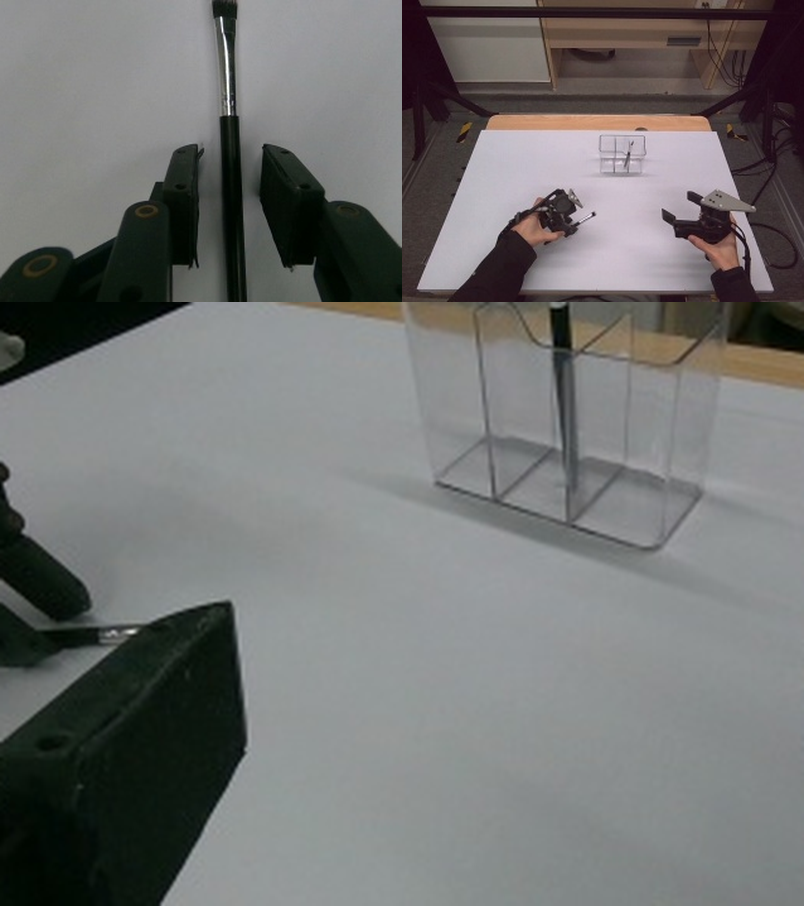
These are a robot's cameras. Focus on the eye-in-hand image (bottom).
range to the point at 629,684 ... 23.5 centimetres
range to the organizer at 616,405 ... 24.9 centimetres
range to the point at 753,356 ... 44.5 centimetres
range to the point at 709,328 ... 24.0 centimetres
